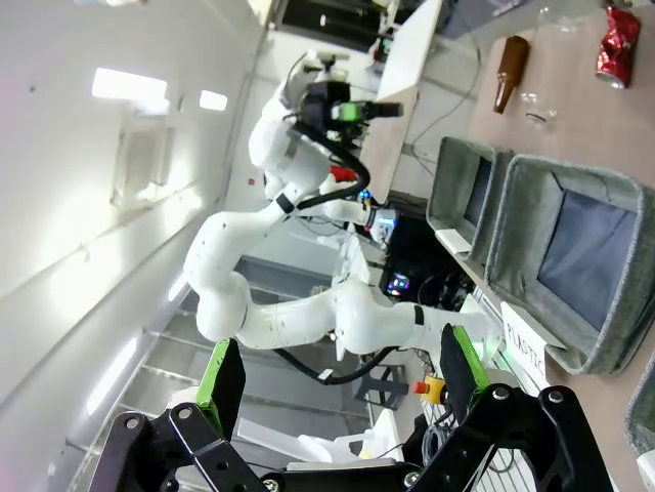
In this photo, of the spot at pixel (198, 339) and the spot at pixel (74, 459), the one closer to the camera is the spot at pixel (74, 459).
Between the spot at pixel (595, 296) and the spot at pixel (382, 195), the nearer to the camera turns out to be the spot at pixel (595, 296).
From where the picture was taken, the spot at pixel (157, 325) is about 13.4 feet away.
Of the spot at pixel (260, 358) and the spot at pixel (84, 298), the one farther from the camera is the spot at pixel (260, 358).
